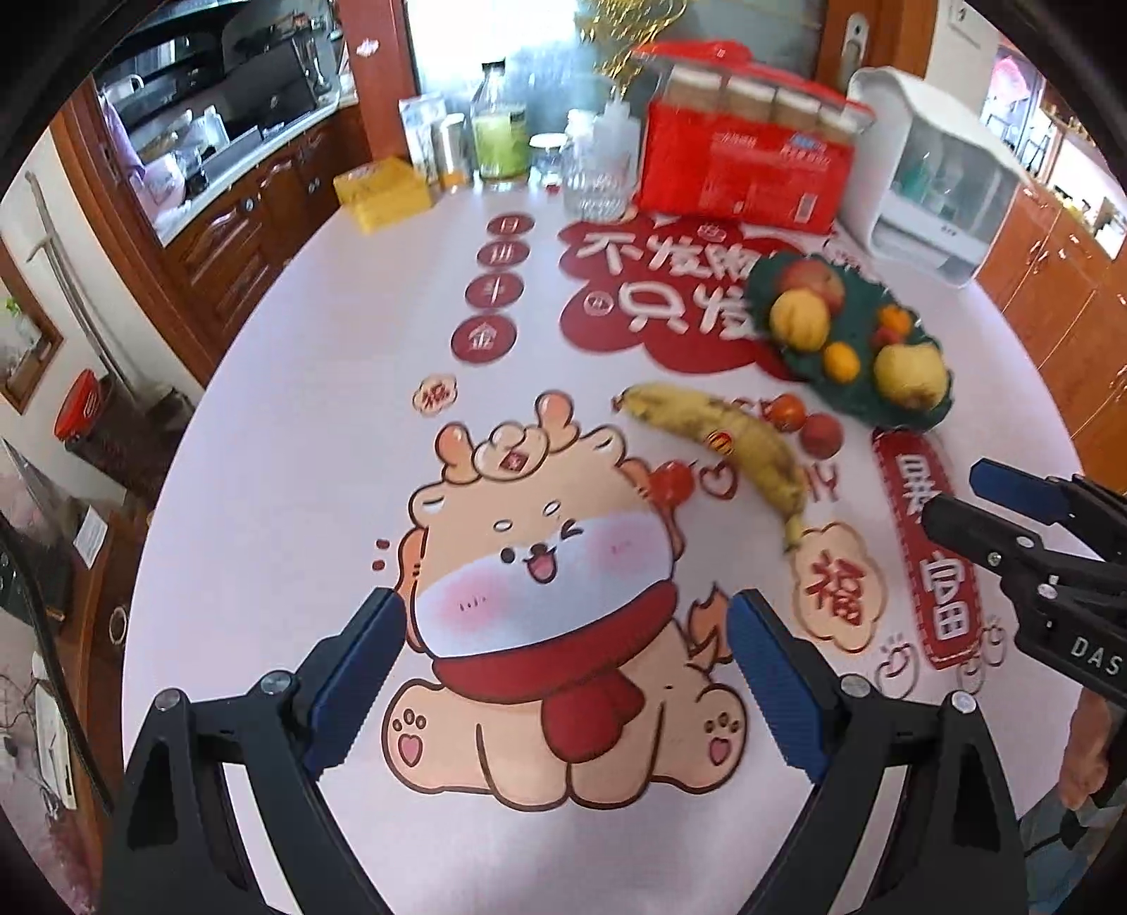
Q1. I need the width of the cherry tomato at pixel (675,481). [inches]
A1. 1.2

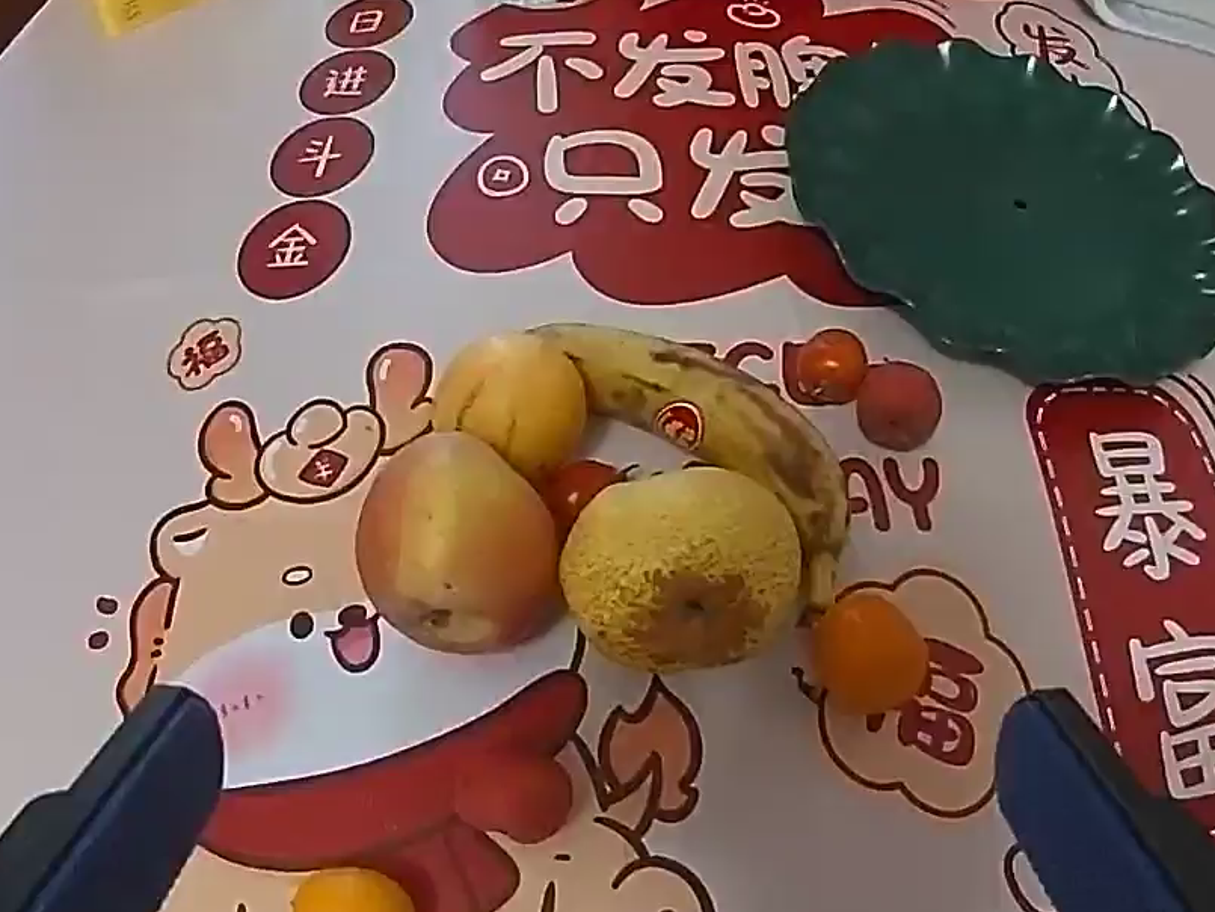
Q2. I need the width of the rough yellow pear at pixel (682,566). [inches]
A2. 2.8

